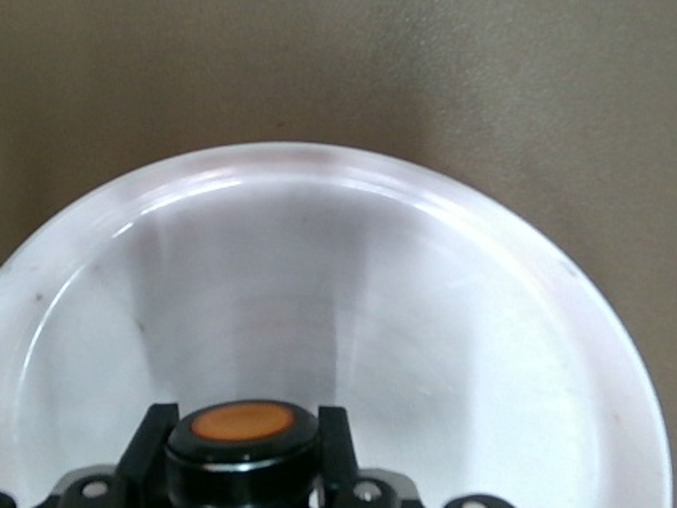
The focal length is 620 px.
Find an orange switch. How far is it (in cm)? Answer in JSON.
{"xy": [244, 427], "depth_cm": 14.6}
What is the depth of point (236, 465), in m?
0.134
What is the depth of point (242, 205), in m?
0.153
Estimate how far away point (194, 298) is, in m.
0.161
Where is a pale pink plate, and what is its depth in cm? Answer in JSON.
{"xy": [416, 314], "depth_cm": 15.7}
